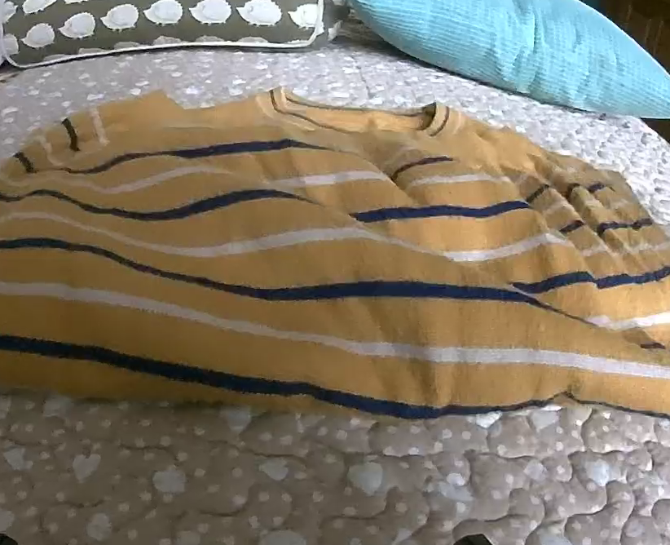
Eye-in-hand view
What's the camera's distance to the point at (232, 118)? In centimetres, please. Round it. That's 35 cm.
What's the camera's distance to the point at (333, 106)? In centimetres, please. Round it. That's 39 cm.
What's the camera's distance to the point at (55, 521)? In centimetres, please. Round it. That's 13 cm.
What's the camera's distance to the point at (179, 33)? In centimetres, please. Round it. That's 50 cm.
What's the camera's distance to the point at (206, 369)? In centimetres, please. Round it. That's 16 cm.
What's the camera's distance to the point at (481, 13)? In centimetres, please. Round it. That's 47 cm.
